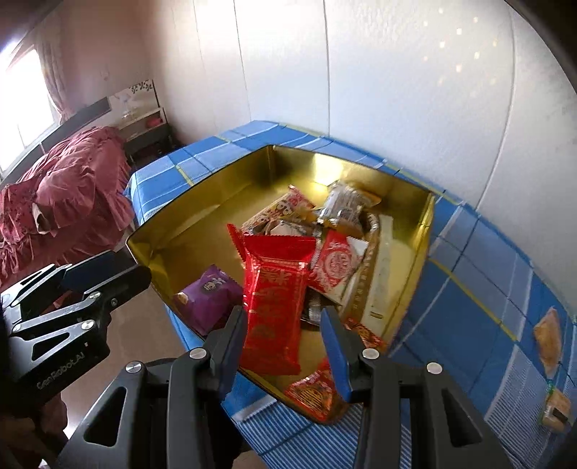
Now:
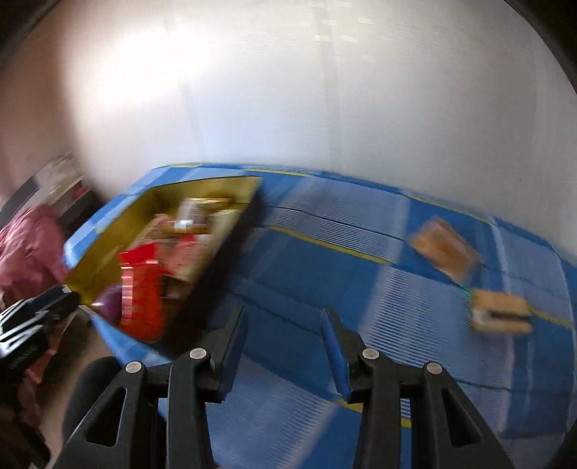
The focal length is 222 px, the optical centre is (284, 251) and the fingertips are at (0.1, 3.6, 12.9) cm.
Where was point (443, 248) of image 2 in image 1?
[551, 341]
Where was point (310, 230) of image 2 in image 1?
[468, 280]
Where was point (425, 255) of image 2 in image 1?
[538, 342]
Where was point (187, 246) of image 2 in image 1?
[338, 250]
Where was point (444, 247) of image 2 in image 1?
[552, 340]
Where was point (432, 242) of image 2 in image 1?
[547, 333]
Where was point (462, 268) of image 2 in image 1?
[553, 363]
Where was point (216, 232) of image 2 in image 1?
[379, 245]
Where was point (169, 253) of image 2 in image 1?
[313, 254]
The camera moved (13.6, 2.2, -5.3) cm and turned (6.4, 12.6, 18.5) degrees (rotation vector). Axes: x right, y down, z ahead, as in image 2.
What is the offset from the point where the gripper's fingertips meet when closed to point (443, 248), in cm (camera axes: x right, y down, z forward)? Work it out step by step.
In image 1: (551, 341)
Lens distortion: significant, but it mostly cancels in the depth
With the camera's turn undone = (551, 341) rotated by (-6.4, -12.6, -18.5) degrees = (475, 281)
Disparity in y = 281 - 248 = 33 px
Pixels from centre = 281 - 251 = 30 px
Depth = (focal length * move down - pixels from centre * move ahead) / disparity = (222 * 2.2 - 30 * (-5.3)) / 33 = (488.4 - (-159)) / 33 = 647.4 / 33 = 19.6 cm
Right of the camera ~ 17.3 cm
Down from the camera ~ -0.4 cm
From the fingertips = (right, down, depth) - fingertips = (17.3, -0.4, 19.6) - (0.1, 3.6, 12.9) = (17.2, -4.0, 6.7) cm
Between the fingers? no
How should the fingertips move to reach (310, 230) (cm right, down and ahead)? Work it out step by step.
In image 1: (468, 280)
Lens distortion: too large to triangulate
Depth by eye ~ 28.6 cm
Right of the camera = (x - centre x) * depth / focal length = (310 - 284) * 28.6 / 222 = 3.3 cm
Down from the camera = (y - centre y) * depth / focal length = (230 - 251) * 28.6 / 222 = -2.7 cm
From the fingertips = (right, down, depth) - fingertips = (3.3, -2.7, 28.6) - (0.1, 3.6, 12.9) = (3.2, -6.3, 15.7) cm
Between the fingers? no
